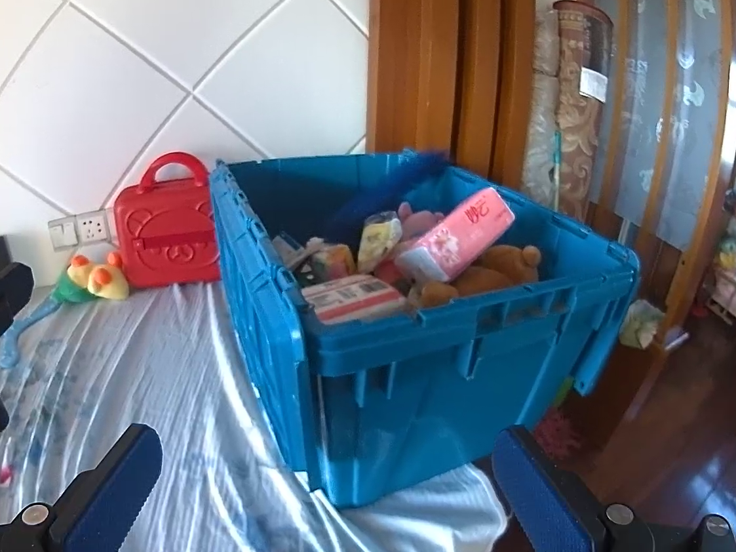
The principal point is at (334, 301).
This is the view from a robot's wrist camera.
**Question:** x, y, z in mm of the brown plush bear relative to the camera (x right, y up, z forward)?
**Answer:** (200, 45, 435)

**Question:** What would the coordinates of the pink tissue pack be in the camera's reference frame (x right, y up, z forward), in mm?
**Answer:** (126, 70, 373)

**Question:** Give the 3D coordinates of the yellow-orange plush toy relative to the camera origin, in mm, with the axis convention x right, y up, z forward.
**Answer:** (-499, 74, 770)

